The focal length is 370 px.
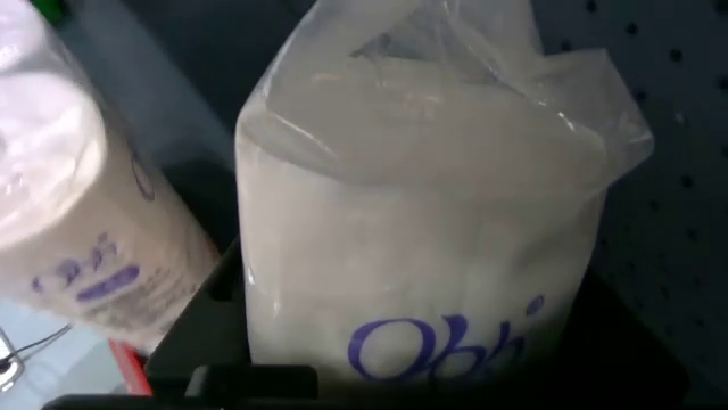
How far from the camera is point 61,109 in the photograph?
14.6 cm

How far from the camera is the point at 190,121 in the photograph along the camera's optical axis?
14.52 inches

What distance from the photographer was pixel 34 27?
180 mm

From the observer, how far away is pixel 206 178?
334 millimetres

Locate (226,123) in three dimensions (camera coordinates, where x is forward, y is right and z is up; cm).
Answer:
(37.0, -13.0, 7.9)

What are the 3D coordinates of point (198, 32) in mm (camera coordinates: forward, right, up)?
(444, -190, 202)

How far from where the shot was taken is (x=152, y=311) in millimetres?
198

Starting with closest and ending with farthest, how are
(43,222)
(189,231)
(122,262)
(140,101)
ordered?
(43,222), (122,262), (189,231), (140,101)

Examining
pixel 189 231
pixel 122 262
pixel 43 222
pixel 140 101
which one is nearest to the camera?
pixel 43 222

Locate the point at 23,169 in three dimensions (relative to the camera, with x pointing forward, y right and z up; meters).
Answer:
(0.125, -0.111, 0.012)

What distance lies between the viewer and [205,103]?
15.06 inches

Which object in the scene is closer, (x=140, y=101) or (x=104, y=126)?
(x=104, y=126)

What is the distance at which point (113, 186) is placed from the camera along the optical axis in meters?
0.14

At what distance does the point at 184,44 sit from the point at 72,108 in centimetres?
32.8

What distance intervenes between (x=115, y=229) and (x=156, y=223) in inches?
1.02

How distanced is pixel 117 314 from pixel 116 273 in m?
0.04

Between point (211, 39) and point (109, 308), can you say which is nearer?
point (109, 308)

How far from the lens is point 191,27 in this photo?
44.8cm

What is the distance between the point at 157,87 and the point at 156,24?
0.375ft

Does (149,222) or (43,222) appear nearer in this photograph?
(43,222)

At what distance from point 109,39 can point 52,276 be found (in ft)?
1.30

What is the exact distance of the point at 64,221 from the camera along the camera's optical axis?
12.8 centimetres
